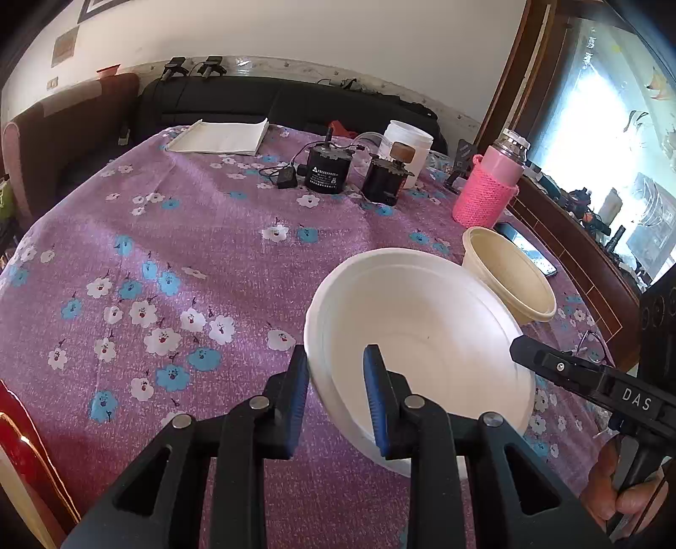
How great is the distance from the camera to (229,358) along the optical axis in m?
0.148

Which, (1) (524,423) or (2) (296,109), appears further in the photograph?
(2) (296,109)

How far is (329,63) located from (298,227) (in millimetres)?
1490

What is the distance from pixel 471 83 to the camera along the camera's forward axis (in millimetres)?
1186

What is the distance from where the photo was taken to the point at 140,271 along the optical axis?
0.548 ft

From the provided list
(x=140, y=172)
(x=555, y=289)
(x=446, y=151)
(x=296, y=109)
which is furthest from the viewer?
(x=446, y=151)

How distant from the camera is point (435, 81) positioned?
3.930 ft

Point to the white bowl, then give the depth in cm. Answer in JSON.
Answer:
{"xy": [423, 338], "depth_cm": 17.9}

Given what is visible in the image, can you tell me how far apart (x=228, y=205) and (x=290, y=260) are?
10.9cm

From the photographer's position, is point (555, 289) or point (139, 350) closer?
point (139, 350)

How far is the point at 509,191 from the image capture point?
1.036 ft

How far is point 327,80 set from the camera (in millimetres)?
1174

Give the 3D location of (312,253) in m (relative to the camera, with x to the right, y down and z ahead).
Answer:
(-0.022, -0.028, 0.232)

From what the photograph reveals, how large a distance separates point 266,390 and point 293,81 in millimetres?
1497

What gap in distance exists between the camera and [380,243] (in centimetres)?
27.5

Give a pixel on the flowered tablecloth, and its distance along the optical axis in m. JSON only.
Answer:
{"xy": [169, 253], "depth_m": 0.187}

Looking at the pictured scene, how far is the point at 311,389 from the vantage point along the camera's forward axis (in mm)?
146

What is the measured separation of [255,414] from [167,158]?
0.428 meters

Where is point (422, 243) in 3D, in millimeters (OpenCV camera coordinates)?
(102, -49, 297)
